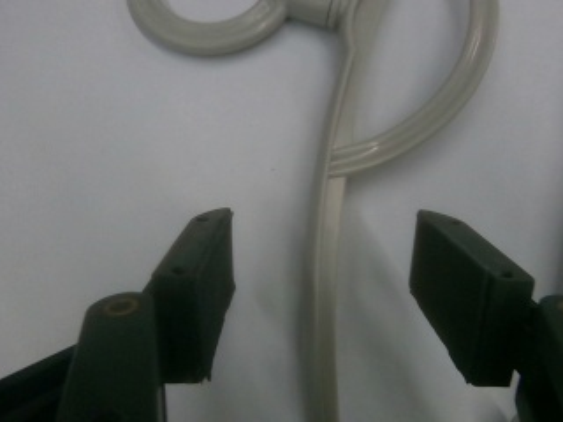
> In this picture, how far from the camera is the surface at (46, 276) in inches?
4.7 inches
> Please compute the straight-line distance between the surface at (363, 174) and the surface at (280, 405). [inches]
3.0 inches
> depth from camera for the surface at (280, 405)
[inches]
4.4 inches
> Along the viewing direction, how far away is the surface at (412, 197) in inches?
4.9 inches
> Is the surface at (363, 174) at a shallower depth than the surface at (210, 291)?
no
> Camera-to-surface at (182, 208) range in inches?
4.9 inches
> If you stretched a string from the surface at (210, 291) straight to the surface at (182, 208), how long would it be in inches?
2.2 inches
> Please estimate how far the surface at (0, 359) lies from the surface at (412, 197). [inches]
5.4 inches
